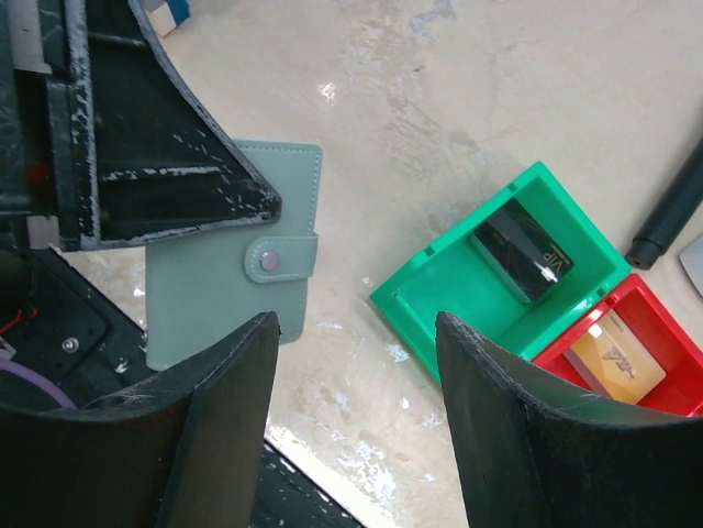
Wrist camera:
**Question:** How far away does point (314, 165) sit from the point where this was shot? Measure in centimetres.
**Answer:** 20 centimetres.

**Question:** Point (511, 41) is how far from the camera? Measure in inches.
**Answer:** 18 inches.

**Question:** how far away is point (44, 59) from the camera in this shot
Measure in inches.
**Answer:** 4 inches.

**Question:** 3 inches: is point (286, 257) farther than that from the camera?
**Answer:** Yep.

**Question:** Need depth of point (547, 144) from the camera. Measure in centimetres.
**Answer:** 45 centimetres.

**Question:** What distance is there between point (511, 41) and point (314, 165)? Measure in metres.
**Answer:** 0.38 metres.

